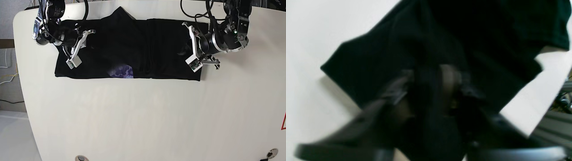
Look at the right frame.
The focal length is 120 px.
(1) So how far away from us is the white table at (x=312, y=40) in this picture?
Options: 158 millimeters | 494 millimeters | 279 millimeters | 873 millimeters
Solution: 158 millimeters
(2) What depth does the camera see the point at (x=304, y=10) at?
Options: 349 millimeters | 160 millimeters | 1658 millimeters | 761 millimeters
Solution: 160 millimeters
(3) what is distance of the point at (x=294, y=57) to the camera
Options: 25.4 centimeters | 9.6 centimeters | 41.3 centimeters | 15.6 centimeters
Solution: 15.6 centimeters
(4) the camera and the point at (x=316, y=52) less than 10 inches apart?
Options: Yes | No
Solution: Yes
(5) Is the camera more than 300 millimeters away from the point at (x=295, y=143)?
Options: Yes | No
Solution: No
